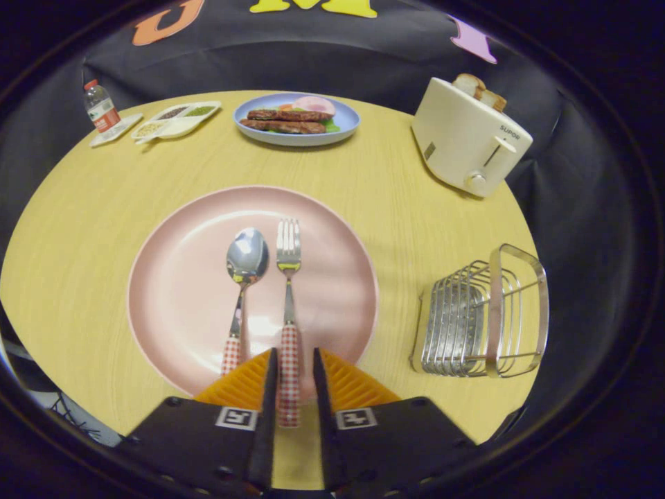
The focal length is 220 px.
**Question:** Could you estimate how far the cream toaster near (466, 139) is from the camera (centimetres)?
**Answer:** I'd estimate 21.0 cm.

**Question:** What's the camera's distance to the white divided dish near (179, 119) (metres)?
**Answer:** Estimated at 0.252 m.

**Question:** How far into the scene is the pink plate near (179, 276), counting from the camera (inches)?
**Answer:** It's about 5.8 in away.

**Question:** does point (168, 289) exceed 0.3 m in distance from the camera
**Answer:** No.

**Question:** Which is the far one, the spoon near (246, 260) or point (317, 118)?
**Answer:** Point (317, 118) is further.

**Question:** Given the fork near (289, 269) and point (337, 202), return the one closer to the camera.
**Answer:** The fork near (289, 269) is in front.

